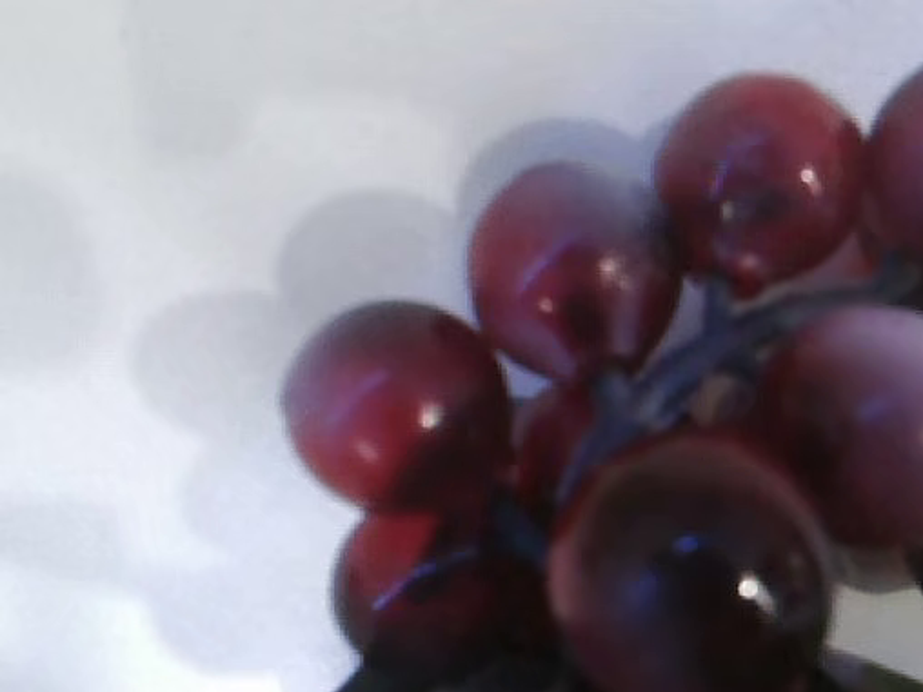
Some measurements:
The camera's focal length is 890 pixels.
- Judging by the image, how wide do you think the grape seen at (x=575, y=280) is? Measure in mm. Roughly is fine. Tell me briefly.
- About 19 millimeters, judging by the image.
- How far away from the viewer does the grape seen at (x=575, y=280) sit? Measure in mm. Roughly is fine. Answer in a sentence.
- It's about 82 millimeters away.
